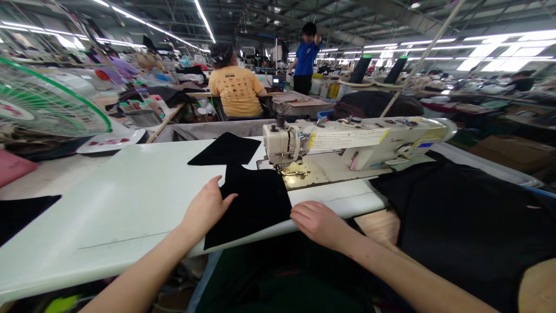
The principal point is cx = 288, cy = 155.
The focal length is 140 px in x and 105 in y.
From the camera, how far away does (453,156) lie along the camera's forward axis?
1087 millimetres

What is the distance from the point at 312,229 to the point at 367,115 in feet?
2.993

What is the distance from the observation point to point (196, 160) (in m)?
0.475

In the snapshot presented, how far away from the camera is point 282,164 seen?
1.275 feet

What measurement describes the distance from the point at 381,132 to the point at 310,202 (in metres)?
0.292

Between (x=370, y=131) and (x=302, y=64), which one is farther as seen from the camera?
(x=302, y=64)

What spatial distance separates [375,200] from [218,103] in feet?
6.970

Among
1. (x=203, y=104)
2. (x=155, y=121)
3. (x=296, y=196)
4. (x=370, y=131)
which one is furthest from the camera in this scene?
(x=203, y=104)

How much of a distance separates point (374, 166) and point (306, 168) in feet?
0.781

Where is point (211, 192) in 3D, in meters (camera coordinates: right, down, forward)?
(-0.167, 0.106, 0.294)

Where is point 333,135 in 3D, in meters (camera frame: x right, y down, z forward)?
(0.105, -0.063, 0.310)

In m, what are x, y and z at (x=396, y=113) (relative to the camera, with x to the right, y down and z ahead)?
(0.724, -0.370, 0.896)

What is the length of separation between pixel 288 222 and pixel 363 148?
1.160 feet

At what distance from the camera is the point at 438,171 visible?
41.2cm

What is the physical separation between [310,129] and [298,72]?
3.024 m

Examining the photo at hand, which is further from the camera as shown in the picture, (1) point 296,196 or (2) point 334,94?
(2) point 334,94

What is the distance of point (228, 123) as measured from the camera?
95.4 centimetres

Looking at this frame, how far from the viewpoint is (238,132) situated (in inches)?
39.87

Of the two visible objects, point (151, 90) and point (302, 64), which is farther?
point (302, 64)

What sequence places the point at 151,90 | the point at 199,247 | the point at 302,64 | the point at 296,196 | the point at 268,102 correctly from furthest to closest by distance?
1. the point at 302,64
2. the point at 268,102
3. the point at 151,90
4. the point at 296,196
5. the point at 199,247

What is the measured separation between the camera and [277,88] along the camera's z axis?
5.704ft

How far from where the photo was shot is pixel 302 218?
27.9 cm

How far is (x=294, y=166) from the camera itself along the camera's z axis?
0.489 meters
